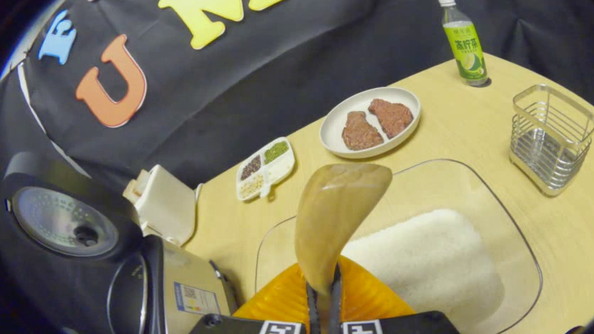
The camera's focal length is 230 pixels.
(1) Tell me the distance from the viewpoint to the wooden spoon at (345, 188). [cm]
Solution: 8.2 centimeters
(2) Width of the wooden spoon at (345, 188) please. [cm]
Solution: 2.6 centimeters
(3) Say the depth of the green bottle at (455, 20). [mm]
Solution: 262 millimeters
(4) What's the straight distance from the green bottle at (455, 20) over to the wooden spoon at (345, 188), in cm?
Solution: 42.5 centimeters
